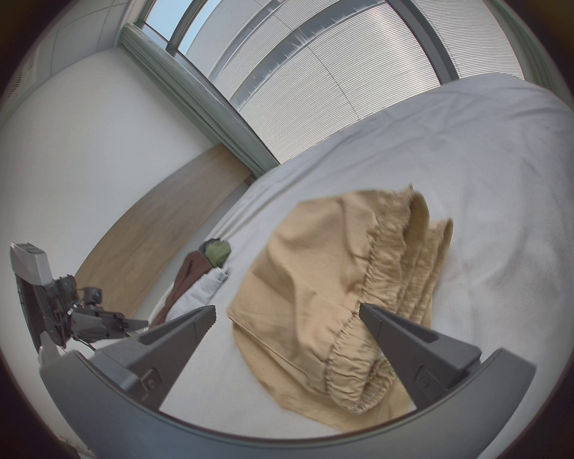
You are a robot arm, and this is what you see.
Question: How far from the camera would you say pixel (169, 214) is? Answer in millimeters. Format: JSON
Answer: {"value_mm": 820}

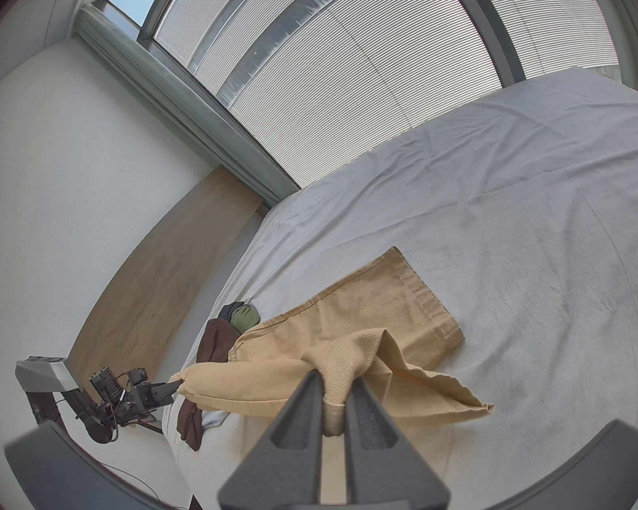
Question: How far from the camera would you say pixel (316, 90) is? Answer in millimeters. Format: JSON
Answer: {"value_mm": 906}

